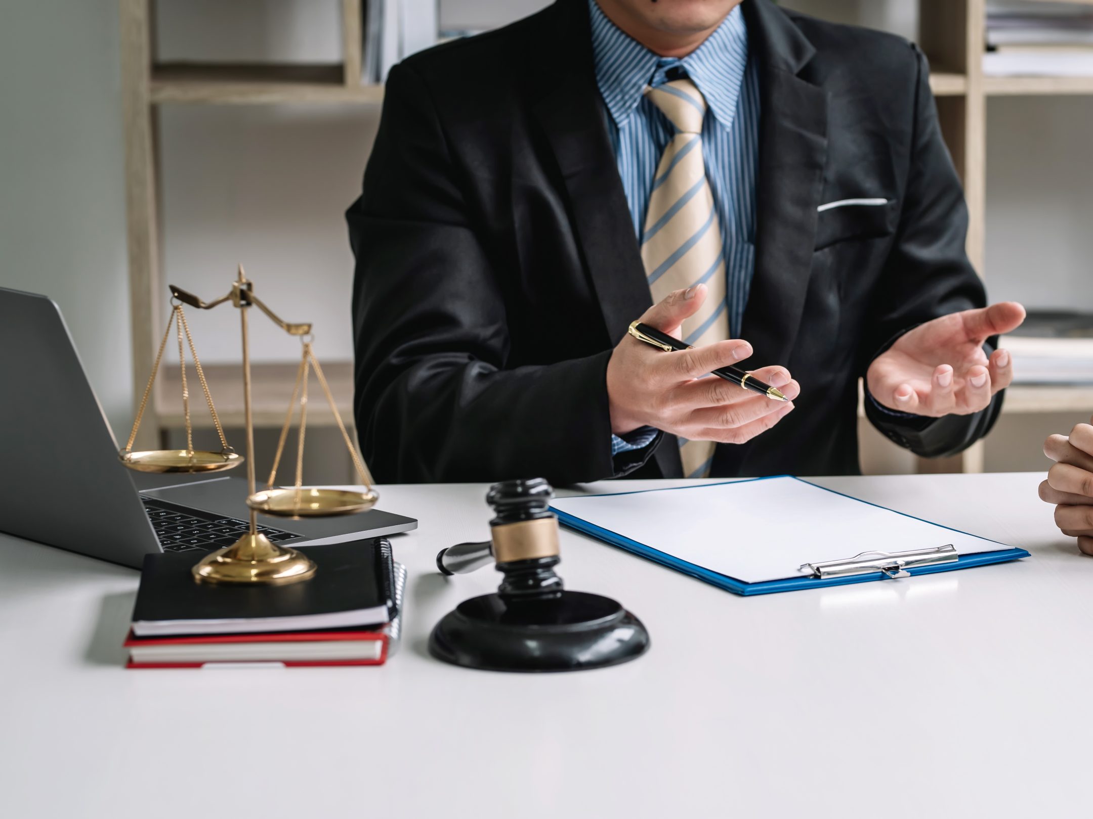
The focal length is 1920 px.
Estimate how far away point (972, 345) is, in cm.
160.8
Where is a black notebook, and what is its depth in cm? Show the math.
Pixel: (271, 608)
Endpoints: (131, 611), (394, 585)
Size in the image = √((394 - 131)² + (611 - 585)²) = 264 px
Physical size ≈ 14.4 cm
Depth = focal length · physical size / size in the image = 1920 · 14.4 / 264 = 104.7 cm
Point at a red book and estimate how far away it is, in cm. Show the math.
Pixel: (261, 650)
Endpoints: (130, 653), (389, 644)
Size in the image = √((389 - 130)² + (653 - 644)²) = 259 px
Physical size ≈ 13.8 cm
Depth = focal length · physical size / size in the image = 1920 · 13.8 / 259 = 102.3 cm
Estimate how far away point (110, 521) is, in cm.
117.8
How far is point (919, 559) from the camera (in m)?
1.201
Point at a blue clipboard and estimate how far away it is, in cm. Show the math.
Pixel: (789, 580)
Endpoints: (561, 524), (1020, 558)
Size in the image = √((1020 - 561)² + (558 - 524)²) = 460 px
Physical size ≈ 29.2 cm
Depth = focal length · physical size / size in the image = 1920 · 29.2 / 460 = 121.9 cm
